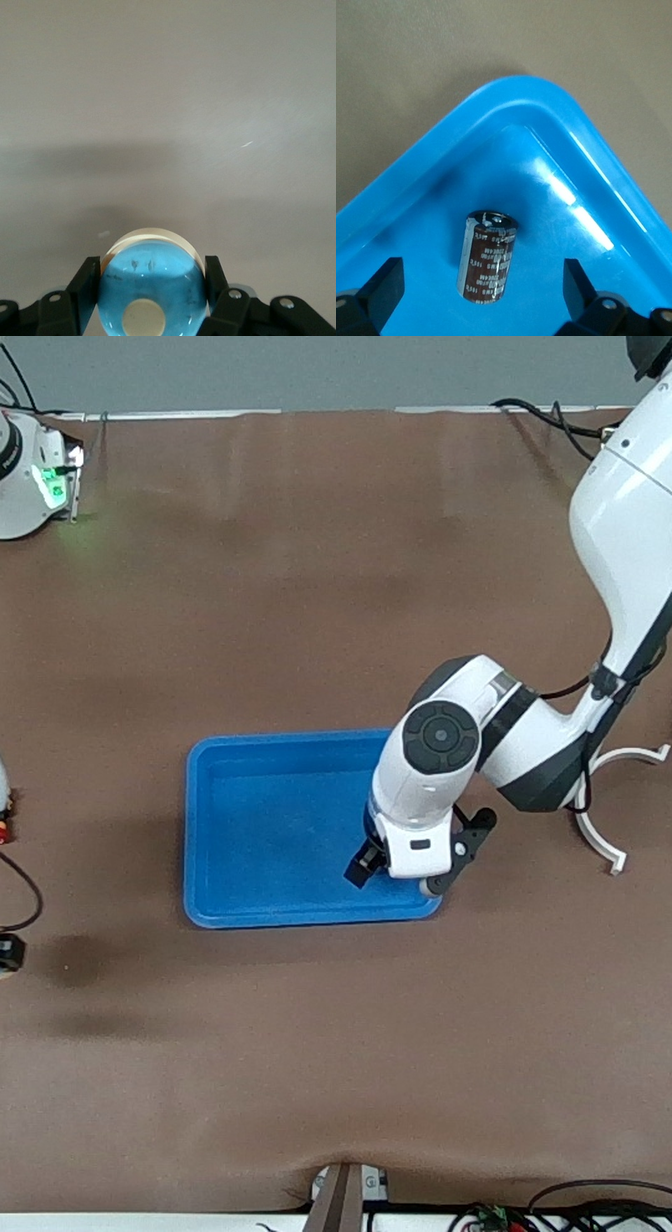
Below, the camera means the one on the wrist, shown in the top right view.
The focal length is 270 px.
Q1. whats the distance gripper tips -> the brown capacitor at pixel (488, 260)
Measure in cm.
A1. 2.5

